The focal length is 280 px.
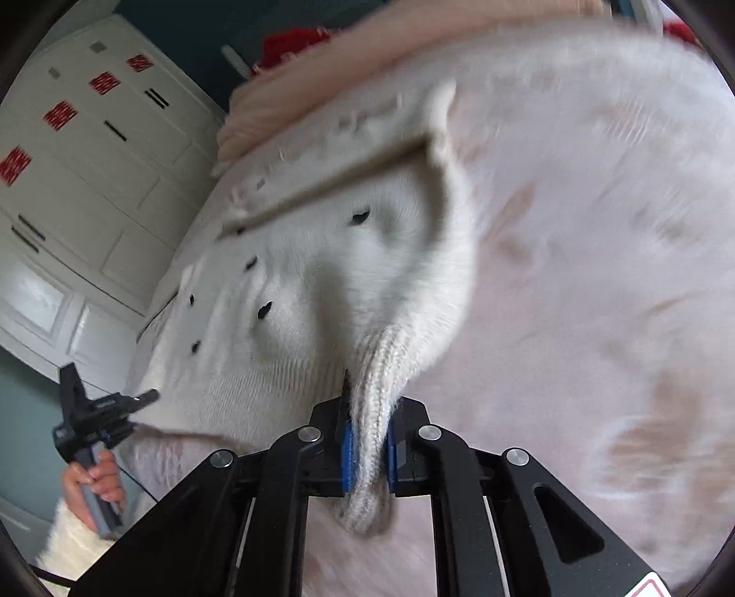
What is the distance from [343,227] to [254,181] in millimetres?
436

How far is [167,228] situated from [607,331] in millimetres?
1641

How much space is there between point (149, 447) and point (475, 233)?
0.47 m

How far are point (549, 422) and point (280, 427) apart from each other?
0.564ft

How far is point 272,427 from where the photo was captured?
0.19 m

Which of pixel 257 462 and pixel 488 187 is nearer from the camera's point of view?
pixel 257 462

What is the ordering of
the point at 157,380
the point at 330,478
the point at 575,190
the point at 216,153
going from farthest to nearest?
the point at 216,153, the point at 157,380, the point at 575,190, the point at 330,478

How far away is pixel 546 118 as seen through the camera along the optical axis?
19.5cm

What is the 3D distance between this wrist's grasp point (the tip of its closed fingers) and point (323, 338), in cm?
8.5

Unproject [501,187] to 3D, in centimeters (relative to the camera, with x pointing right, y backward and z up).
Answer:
(10.0, -18.5, 9.3)

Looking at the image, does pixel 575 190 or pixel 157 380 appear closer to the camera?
pixel 575 190

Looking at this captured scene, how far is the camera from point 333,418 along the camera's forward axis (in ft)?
0.30

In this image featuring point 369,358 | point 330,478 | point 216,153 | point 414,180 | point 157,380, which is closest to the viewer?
point 330,478

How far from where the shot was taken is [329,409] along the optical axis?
96 millimetres

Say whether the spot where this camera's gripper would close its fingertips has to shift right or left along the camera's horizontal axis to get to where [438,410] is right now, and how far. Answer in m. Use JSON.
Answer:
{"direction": "right", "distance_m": 0.034}

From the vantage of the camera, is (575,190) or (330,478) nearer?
(330,478)

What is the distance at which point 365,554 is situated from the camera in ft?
0.36

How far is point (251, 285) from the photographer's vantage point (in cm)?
30.8

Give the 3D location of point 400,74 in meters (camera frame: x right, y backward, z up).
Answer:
(0.073, -0.500, 0.559)

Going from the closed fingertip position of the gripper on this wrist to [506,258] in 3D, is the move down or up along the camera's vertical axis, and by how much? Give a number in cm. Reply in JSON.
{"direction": "up", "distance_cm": 6.8}

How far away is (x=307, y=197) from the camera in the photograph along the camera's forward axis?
347 millimetres

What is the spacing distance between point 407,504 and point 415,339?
8.4cm

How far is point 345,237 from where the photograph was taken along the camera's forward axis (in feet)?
0.81

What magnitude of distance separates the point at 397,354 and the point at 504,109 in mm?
307

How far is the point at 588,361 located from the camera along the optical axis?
0.345ft

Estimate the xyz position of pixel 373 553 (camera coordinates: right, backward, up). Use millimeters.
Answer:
(2, -110, -128)

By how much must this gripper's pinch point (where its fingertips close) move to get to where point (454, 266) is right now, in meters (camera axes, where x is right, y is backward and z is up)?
(0.049, -0.031, 0.062)
